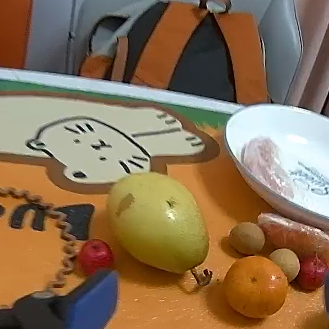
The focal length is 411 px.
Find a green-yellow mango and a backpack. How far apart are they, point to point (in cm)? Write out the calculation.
Green-yellow mango: pixel (156, 221), depth ≈ 25.7 cm
Backpack: pixel (183, 47), depth ≈ 72.7 cm
Difference in the image plane ≈ 26.8 cm
Depth difference = 72.7 − 25.7 = 47.0 cm
Total distance = √(difference in the image plane² + depth difference²) = √(26.8² + 47.0²) = 54.1 cm
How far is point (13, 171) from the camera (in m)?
0.324
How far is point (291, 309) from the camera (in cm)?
28.7
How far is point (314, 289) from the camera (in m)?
0.304
